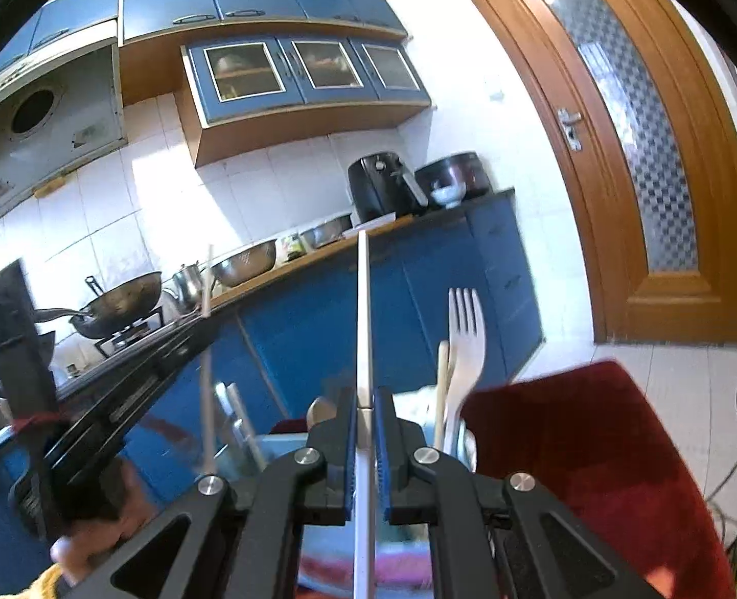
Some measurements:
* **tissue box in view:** no
* **distant one of the point at (395,133), the wok at pixel (116,309):** the point at (395,133)
* **depth of the white plastic fork:** 15 cm
* **depth of the point at (507,160):** 123 cm
